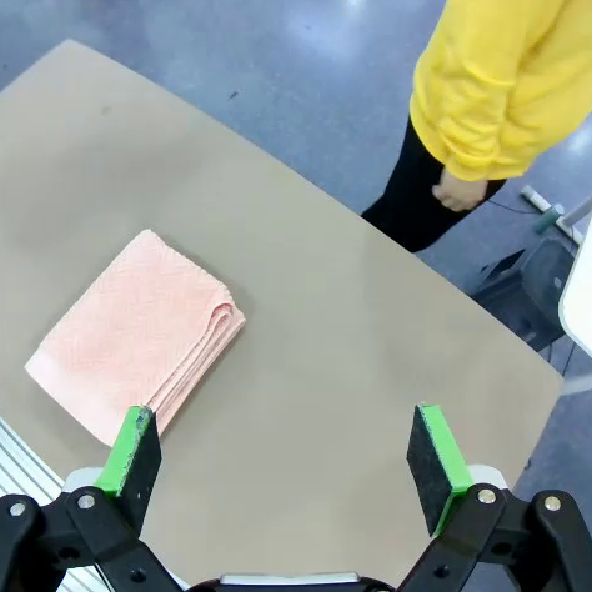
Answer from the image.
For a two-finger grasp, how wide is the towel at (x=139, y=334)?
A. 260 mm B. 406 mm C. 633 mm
A
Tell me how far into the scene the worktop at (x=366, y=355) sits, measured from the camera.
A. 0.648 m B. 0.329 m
A
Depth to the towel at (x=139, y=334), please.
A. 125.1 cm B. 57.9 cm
B
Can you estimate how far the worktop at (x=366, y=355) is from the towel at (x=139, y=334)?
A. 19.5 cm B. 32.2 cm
B
